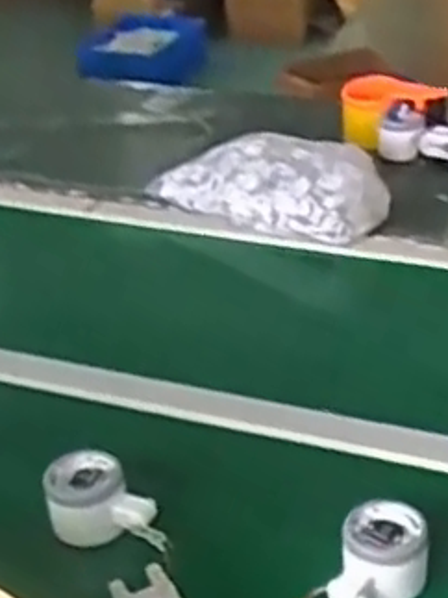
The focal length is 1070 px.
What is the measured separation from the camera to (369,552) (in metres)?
0.736

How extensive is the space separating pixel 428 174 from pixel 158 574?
33.23 inches

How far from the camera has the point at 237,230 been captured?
133.4 centimetres

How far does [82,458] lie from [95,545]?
70 millimetres

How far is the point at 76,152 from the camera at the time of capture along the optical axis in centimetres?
188.5

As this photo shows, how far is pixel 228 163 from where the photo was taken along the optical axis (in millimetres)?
1388

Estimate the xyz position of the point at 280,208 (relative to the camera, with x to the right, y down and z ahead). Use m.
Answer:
(0.068, -0.107, 1.288)

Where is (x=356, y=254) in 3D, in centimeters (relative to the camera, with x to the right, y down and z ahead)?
(15.6, -5.2, 126.7)

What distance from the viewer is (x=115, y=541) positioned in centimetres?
86.1

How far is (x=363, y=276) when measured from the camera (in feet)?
4.201

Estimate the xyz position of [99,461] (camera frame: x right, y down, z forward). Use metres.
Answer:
(-0.098, 0.128, 0.844)

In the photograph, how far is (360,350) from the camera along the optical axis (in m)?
1.332

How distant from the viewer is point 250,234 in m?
1.318

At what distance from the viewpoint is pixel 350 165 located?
1.309 metres
